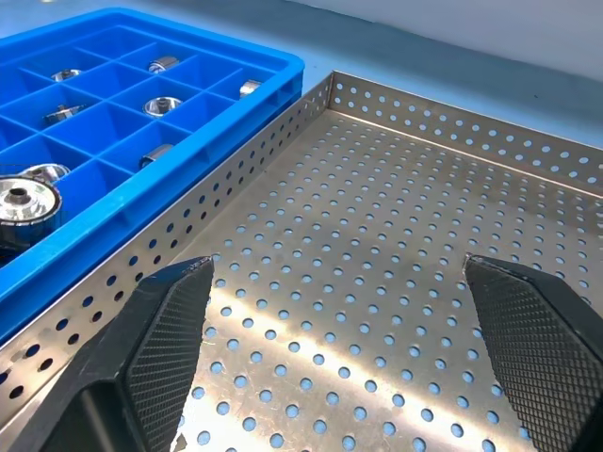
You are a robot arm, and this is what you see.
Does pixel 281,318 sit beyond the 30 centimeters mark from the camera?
No
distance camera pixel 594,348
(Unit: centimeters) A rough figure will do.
Roughly 6 centimeters
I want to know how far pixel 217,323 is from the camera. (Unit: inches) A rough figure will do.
Roughly 9 inches
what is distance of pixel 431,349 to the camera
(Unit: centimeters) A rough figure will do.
Roughly 22 centimeters
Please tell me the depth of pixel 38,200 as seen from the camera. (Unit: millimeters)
Roughly 194 millimeters
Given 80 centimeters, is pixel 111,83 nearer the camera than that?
Yes
